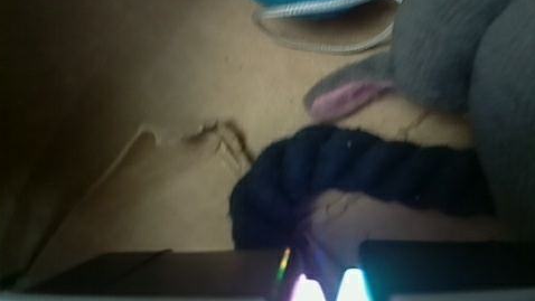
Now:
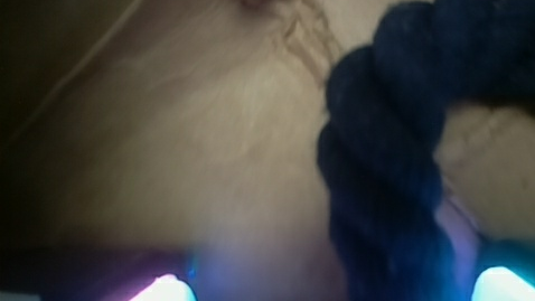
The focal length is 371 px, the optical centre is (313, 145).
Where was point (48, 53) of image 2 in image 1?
[87, 159]
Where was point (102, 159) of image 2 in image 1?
[122, 216]
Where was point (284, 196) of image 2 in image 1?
[223, 238]
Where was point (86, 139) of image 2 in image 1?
[113, 205]
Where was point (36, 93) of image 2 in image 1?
[83, 181]
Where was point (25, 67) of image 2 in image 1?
[75, 167]
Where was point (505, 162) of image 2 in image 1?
[355, 222]
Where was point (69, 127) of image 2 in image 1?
[103, 198]
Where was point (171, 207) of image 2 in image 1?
[161, 243]
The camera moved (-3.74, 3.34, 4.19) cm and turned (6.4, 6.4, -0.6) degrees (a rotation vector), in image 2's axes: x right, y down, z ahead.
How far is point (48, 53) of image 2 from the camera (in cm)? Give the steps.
In image 1: (87, 159)
Lens distortion: too large to triangulate
Depth: about 6.5 cm
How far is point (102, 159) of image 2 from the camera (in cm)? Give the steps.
In image 1: (122, 216)
Lens distortion: too large to triangulate
Depth: about 6.7 cm
